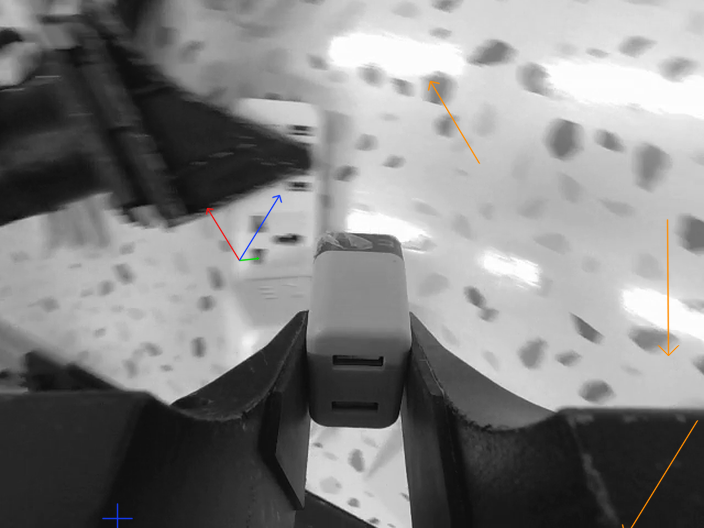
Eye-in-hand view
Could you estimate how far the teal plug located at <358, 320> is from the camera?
11.1 cm
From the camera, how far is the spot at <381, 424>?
12.8 cm
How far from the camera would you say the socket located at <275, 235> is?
26.5 cm
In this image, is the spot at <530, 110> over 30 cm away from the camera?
no
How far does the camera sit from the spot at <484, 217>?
24.3 cm
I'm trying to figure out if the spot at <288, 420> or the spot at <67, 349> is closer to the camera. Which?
the spot at <288, 420>
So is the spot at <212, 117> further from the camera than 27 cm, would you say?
no
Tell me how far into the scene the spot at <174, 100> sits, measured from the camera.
20.5 cm
